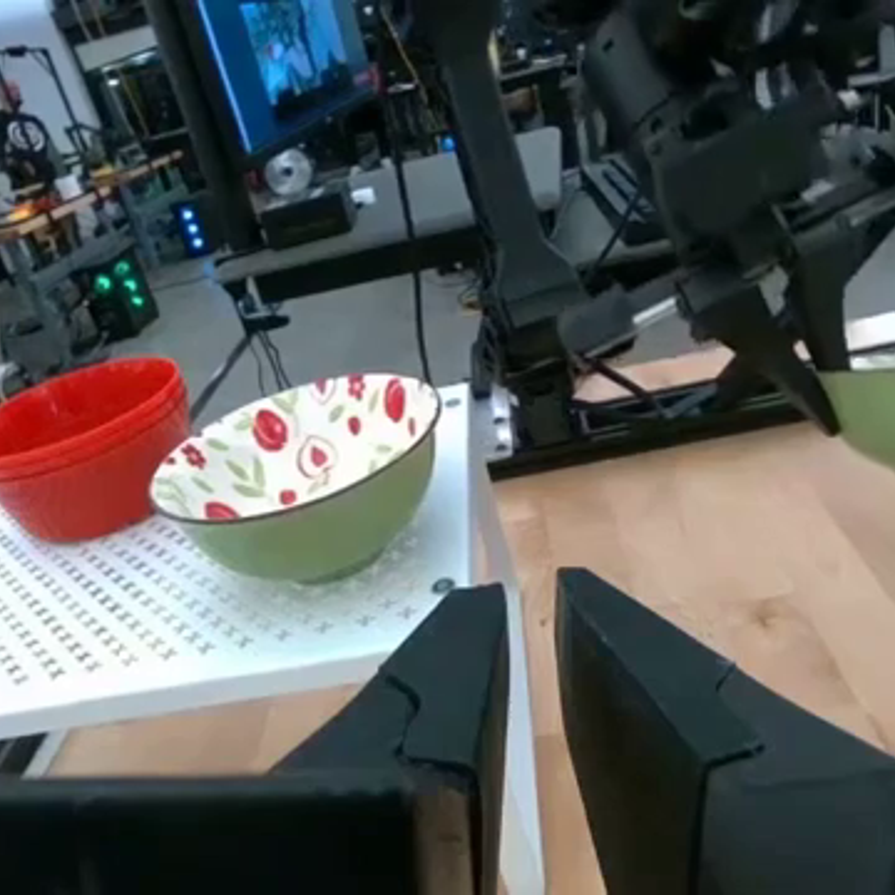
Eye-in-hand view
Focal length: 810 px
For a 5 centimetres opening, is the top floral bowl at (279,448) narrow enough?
nope
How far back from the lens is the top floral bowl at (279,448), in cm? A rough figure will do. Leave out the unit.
38
